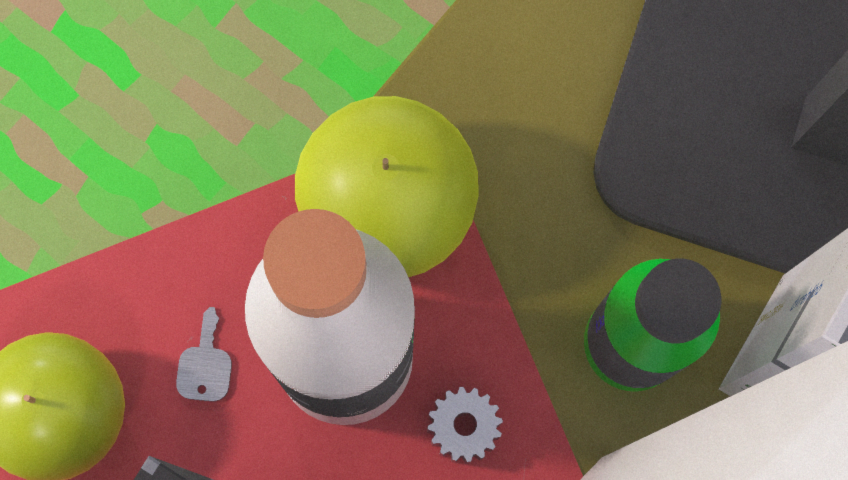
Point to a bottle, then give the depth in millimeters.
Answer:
[332,317], 465 millimeters

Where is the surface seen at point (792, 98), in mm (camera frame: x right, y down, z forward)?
(168, -64, 688)

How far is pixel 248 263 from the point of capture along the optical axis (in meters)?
0.68

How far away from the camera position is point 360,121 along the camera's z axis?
624 millimetres

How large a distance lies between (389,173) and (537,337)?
0.373ft

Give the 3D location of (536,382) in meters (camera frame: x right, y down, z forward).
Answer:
(0.050, 0.063, 0.670)

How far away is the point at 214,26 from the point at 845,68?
0.84 metres

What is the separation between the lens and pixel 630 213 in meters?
0.68

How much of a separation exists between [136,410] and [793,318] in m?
0.28

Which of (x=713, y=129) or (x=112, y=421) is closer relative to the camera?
(x=112, y=421)

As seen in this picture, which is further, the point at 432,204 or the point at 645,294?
the point at 432,204

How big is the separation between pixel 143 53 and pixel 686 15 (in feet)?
2.49

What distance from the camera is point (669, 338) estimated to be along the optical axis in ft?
1.83

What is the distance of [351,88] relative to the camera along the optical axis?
135.1 centimetres

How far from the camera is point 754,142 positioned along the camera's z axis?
2.244 feet

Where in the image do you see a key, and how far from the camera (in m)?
(205, 365), 0.666 m

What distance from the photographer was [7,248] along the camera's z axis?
4.325 feet

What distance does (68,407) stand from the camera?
2.002ft
